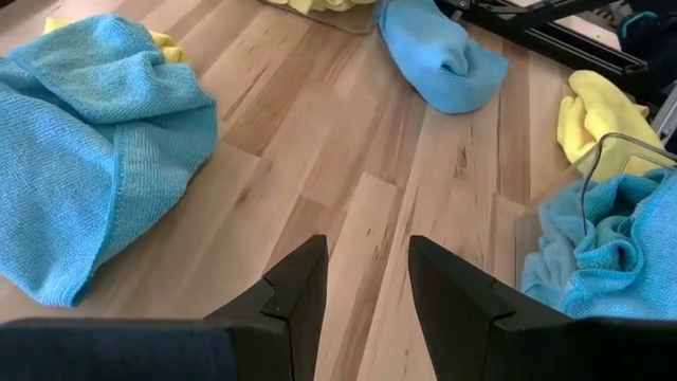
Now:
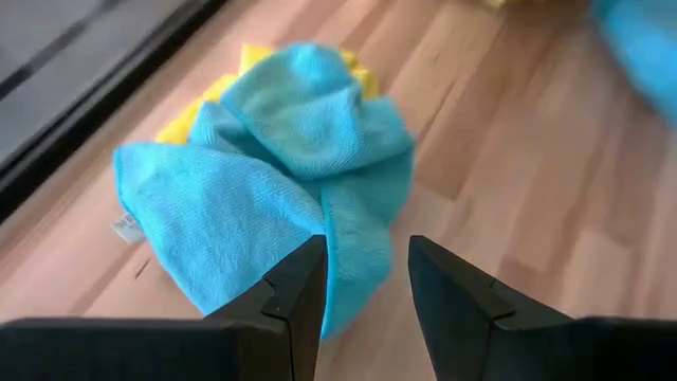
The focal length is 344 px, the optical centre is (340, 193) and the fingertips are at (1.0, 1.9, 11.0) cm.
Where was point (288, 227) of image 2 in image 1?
[76, 162]
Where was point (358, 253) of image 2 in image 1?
[144, 177]
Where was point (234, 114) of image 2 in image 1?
[21, 66]
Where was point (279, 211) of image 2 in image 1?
[67, 147]
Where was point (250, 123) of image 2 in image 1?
[38, 73]
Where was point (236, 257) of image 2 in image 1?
[16, 191]
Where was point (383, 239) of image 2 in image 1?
[176, 172]
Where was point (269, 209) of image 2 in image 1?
[54, 145]
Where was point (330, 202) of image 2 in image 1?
[122, 141]
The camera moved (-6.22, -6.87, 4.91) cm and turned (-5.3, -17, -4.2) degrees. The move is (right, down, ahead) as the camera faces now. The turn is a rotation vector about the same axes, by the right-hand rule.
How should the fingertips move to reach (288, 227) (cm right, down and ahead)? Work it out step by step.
Match in image 1: (76, 162)
Lens distortion: small
With the camera's turn undone = (76, 162) rotated by (5.3, 17, 4.2) degrees = (212, 123)
Disparity in y = 123 − 227 = -104 px
Pixels from centre = 123 − 193 = -70 px
Depth = (focal length × move down − pixels from centre × move ahead) / disparity = (344 × (-6.87) − (-70) × 4.91) / (-104) = (-2363.28 − (-343.7)) / (-104) = -2019.58 / (-104) = 19.4 cm
Right of the camera = (x − centre x) × depth / focal length = (288 − 340) × 19.4 / 344 = -2.9 cm
Down from the camera = (y − centre y) × depth / focal length = (227 − 193) × 19.4 / 344 = 1.9 cm
From the fingertips = (right, down, depth) − fingertips = (-2.9, 1.9, 19.4) − (1.0, 1.9, 11.0) = (-3.9, 0.0, 8.4) cm
Is that point where the fingertips would close? no
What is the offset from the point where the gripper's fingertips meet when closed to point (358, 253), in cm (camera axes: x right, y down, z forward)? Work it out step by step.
Match in image 1: (144, 177)
Lens distortion: small
With the camera's turn undone = (144, 177) rotated by (5.3, 17, 4.2) degrees = (264, 139)
Disparity in y = 139 − 253 = -114 px
Pixels from centre = 139 − 193 = -54 px
Depth = (focal length × move down − pixels from centre × move ahead) / disparity = (344 × (-6.87) − (-54) × 4.91) / (-114) = (-2363.28 − (-265.14)) / (-114) = -2098.14 / (-114) = 18.4 cm
Right of the camera = (x − centre x) × depth / focal length = (358 − 340) × 18.4 / 344 = 1.0 cm
Down from the camera = (y − centre y) × depth / focal length = (253 − 193) × 18.4 / 344 = 3.2 cm
From the fingertips = (right, down, depth) − fingertips = (1.0, 3.2, 18.4) − (1.0, 1.9, 11.0) = (0.0, 1.3, 7.4) cm
Is that point where the fingertips would close? no
